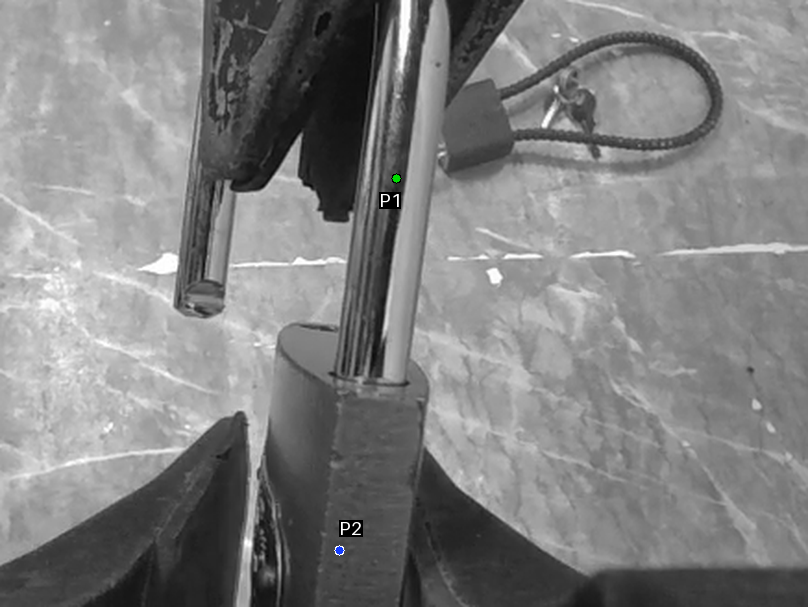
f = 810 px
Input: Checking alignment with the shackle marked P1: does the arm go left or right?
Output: Right.
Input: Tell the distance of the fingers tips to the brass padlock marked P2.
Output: Roughly 0.073 metres.
